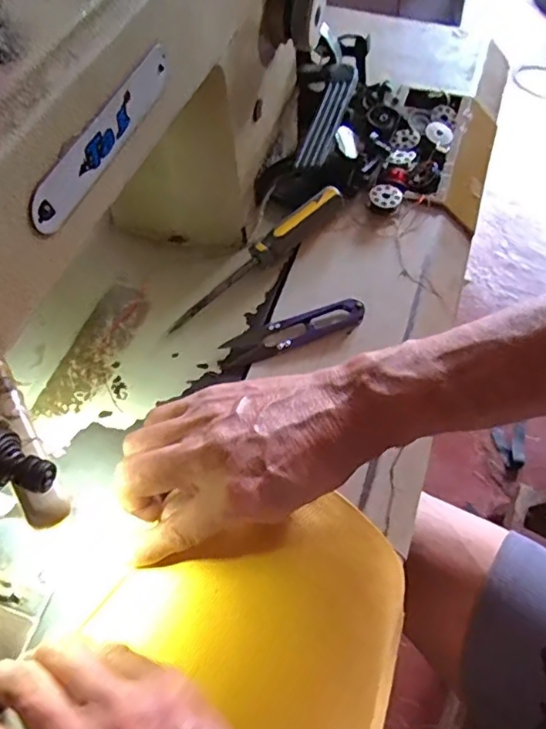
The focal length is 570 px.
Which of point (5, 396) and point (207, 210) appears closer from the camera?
point (5, 396)

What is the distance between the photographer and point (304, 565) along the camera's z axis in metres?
0.308

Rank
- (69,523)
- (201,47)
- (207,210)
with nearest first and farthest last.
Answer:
1. (201,47)
2. (69,523)
3. (207,210)

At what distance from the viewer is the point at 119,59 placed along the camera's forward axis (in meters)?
0.226

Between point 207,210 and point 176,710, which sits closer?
point 176,710

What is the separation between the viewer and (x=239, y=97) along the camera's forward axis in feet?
1.162

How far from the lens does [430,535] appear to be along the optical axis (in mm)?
492

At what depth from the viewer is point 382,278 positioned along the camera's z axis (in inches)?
16.58

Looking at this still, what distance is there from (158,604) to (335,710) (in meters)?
0.104

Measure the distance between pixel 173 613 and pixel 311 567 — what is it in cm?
7.6

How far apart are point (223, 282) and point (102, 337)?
0.093 metres

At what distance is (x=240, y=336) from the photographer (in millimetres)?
395

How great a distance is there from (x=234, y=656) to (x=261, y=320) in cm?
21.1

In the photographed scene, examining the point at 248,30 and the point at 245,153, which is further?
the point at 245,153

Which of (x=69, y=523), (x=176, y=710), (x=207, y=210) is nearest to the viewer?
(x=176, y=710)

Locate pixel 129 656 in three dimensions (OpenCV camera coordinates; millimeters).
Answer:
(-65, 133, 263)

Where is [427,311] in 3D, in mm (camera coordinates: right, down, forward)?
(111, -38, 411)

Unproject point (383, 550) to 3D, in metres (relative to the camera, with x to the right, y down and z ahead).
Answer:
(0.063, 0.106, 0.328)

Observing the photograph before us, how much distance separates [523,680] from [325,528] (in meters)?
0.251

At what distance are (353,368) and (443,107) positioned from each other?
32.1 centimetres

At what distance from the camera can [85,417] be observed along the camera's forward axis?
365 millimetres

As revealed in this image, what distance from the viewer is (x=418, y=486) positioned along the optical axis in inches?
14.82

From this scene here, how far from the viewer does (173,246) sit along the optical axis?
0.437 metres
